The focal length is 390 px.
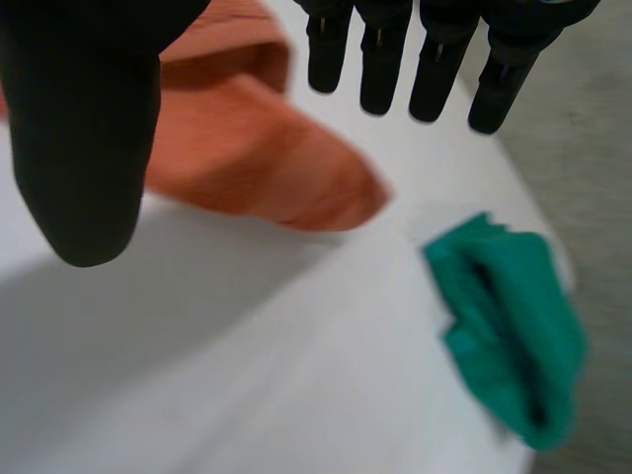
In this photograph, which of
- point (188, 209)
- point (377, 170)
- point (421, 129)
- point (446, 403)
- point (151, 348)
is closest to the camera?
point (151, 348)

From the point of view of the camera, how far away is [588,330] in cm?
68.5

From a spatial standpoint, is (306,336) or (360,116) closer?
(306,336)

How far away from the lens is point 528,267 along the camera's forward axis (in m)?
0.382

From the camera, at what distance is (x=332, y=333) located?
27.6 centimetres

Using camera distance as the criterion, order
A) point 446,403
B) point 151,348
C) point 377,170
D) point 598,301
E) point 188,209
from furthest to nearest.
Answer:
point 598,301
point 377,170
point 446,403
point 188,209
point 151,348

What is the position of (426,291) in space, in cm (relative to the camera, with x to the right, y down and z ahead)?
(10.5, 5.4, 36.1)

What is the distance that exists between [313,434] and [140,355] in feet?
0.375

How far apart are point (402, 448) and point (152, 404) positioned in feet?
0.590

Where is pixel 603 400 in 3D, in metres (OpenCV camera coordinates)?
(0.541, 0.310, 0.716)

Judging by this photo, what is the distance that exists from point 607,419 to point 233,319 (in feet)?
2.732

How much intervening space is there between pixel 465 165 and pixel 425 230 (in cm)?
18.3

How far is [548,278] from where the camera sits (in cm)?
42.2

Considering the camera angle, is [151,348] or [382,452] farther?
[382,452]

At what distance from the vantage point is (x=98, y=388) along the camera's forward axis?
18.0 centimetres

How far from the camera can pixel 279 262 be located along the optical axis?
0.271 metres

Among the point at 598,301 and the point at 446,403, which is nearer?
the point at 446,403

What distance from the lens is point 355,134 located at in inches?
15.18

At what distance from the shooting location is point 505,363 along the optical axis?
329mm

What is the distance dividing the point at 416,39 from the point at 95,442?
2.072ft

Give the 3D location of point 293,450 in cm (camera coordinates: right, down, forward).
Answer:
(-1.1, 12.7, 22.6)

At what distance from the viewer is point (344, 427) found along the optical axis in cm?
25.3

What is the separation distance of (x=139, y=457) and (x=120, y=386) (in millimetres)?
33
